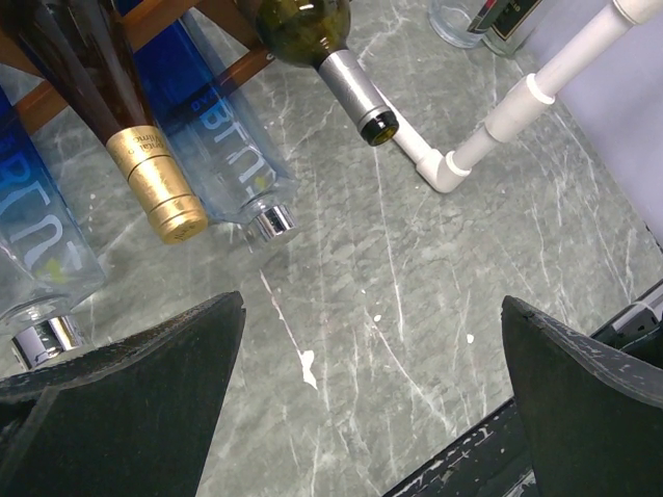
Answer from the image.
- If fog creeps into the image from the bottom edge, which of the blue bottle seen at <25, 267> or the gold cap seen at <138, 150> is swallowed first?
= the blue bottle
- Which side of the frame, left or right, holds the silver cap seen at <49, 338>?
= left
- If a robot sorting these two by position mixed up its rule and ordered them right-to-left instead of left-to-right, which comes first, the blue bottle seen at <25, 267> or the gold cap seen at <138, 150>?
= the gold cap
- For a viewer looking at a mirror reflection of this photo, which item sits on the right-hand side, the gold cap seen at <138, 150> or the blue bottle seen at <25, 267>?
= the blue bottle
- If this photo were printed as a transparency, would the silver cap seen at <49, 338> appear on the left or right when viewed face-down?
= right
